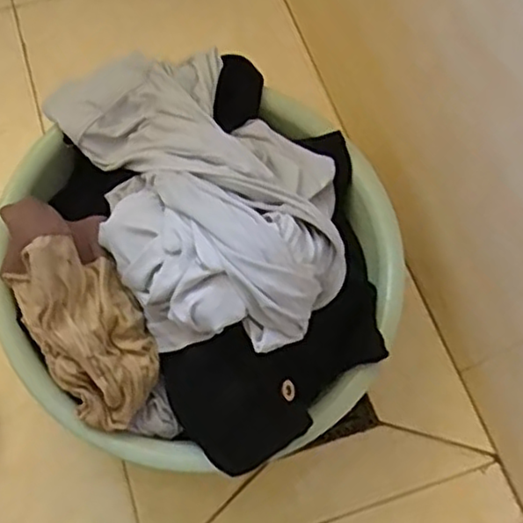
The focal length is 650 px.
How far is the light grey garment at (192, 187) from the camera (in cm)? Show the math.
Edge pixels: (142, 55), (268, 352)
Physical size ≈ 23.6 cm
Size in the image = sqrt((268 - 142)^2 + (352 - 55)^2) = 323 px
Depth = focal length * physical size / size in the image = 650 * 23.6 / 323 = 47.5 cm
